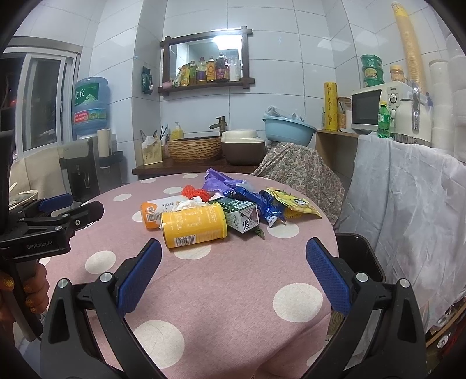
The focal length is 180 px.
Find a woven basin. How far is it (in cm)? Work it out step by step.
Position in the image: (199, 147)
Edge pixels: (194, 137), (195, 160)
Span in pixels = sqrt((195 - 194)^2 + (160 - 137)^2) = 23 px
Physical span ≈ 13.2 cm
Distance = focal length * physical span / span in pixels = 180 * 13.2 / 23 = 103.3 cm
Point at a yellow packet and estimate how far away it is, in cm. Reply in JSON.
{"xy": [293, 203], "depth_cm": 38.8}
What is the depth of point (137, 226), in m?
0.376
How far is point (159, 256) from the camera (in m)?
0.106
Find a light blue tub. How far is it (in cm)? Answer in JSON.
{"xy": [280, 129], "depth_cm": 96.4}
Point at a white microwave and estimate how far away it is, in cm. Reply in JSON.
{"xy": [366, 99], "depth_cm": 66.9}
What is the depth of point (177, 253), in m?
0.296
